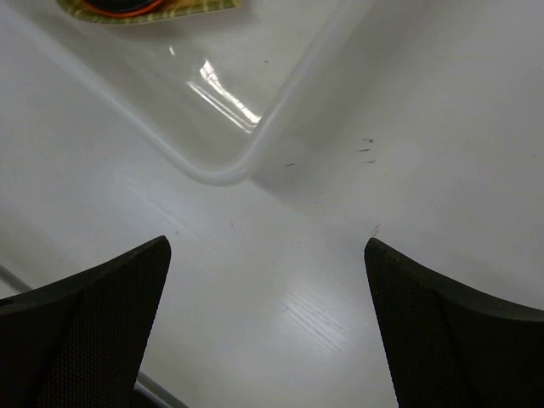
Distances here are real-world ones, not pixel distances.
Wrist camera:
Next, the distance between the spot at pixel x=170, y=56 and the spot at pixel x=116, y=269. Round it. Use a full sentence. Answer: The distance from the spot at pixel x=170, y=56 to the spot at pixel x=116, y=269 is 0.33 metres.
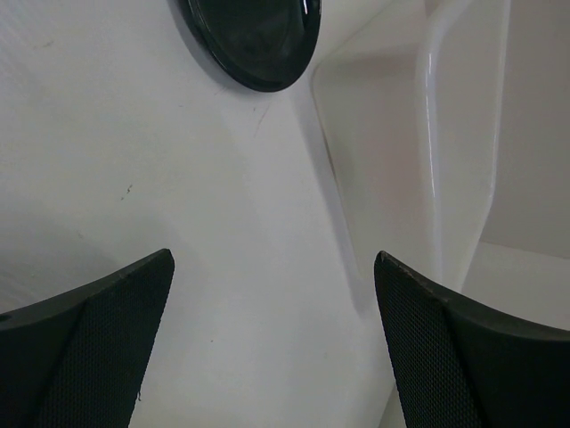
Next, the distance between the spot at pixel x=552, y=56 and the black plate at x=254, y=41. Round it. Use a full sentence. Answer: The distance from the spot at pixel x=552, y=56 to the black plate at x=254, y=41 is 0.51 metres.
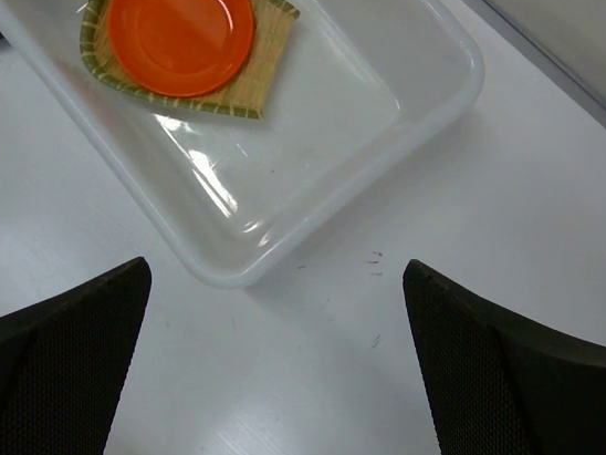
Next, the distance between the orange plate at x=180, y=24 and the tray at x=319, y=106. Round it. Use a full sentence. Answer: The distance from the orange plate at x=180, y=24 to the tray at x=319, y=106 is 0.17 metres.
